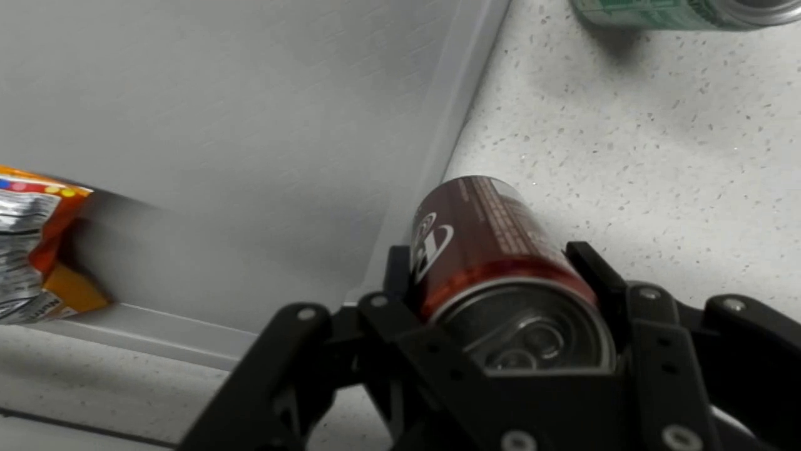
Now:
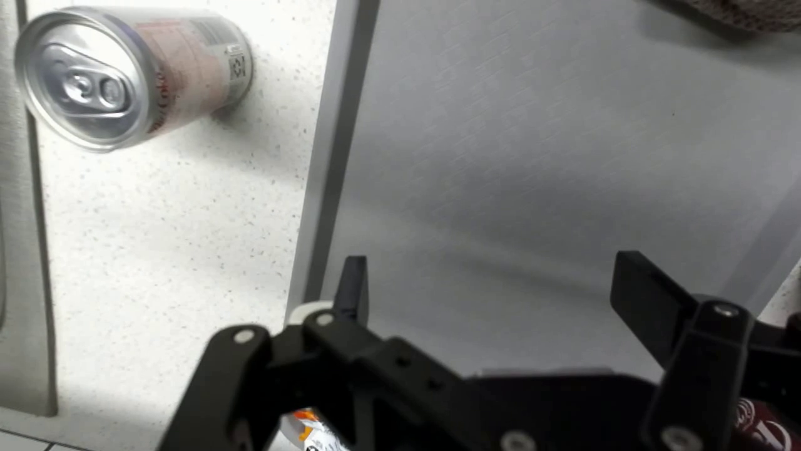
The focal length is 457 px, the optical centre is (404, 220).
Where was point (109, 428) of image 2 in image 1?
out of view
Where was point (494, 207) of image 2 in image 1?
out of view
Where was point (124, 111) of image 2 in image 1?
out of view
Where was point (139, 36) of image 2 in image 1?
out of view
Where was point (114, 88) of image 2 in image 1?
out of view
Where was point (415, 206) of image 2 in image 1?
out of view
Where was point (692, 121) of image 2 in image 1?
out of view
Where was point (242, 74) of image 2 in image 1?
out of view
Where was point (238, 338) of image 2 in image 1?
on the gripper
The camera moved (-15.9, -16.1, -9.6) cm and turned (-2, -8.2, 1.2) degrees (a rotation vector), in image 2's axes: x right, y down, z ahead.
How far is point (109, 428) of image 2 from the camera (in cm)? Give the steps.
In image 1: out of view, so can't triangulate
Depth ≈ 41.9 cm
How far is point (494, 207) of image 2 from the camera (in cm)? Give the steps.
In image 1: out of view, so can't triangulate
Depth ≈ 29.7 cm
